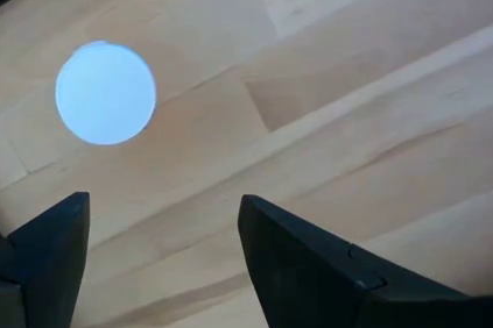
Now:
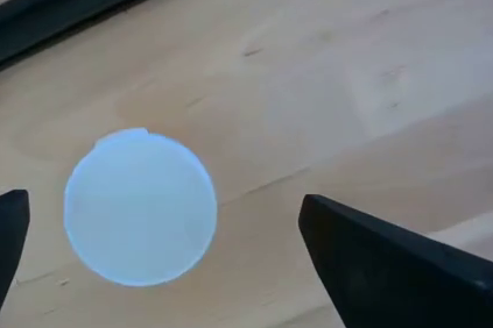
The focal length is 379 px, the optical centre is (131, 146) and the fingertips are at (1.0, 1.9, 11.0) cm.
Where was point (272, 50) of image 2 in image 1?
out of view
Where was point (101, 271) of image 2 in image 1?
[86, 136]
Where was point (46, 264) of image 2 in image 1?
[48, 154]
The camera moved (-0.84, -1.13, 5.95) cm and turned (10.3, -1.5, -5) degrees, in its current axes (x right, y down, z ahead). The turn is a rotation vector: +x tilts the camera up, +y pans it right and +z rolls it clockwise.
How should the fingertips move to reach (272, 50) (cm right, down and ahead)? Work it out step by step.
Match in image 1: out of view, so can't triangulate
Depth ≈ 16.5 cm
Right of the camera = (x − centre x) × depth ÷ focal length = (272 − 131) × 16.5 ÷ 379 = 6.1 cm
Down from the camera = (y − centre y) × depth ÷ focal length = (50 − 146) × 16.5 ÷ 379 = -4.2 cm
From the fingertips = (right, down, depth) − fingertips = (6.1, -4.2, 16.5) − (1.0, 1.9, 11.0) = (5.1, -6.1, 5.5) cm
Is that point where the fingertips would close? no
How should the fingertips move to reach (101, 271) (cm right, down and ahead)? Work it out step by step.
Match in image 1: (86, 136)
Lens distortion: small
Corrected for the turn = (86, 136) rotated by (-10.3, 1.5, 5) degrees = (94, 201)
Disparity in y = 201 − 271 = -70 px
Pixels from centre = 201 − 146 = 55 px
Depth = (focal length × move down − pixels from centre × move ahead) ÷ disparity = (379 × (-1.13) − 55 × 5.95) ÷ (-70) = (-428.27 − 327.25) ÷ (-70) = -755.52 ÷ (-70) = 10.8 cm
Right of the camera = (x − centre x) × depth ÷ focal length = (101 − 131) × 10.8 ÷ 379 = -0.9 cm
Down from the camera = (y − centre y) × depth ÷ focal length = (271 − 146) × 10.8 ÷ 379 = 3.6 cm
From the fingertips = (right, down, depth) − fingertips = (-0.9, 3.6, 10.8) − (1.0, 1.9, 11.0) = (-1.9, 1.7, -0.2) cm
Is that point where the fingertips would close? maybe
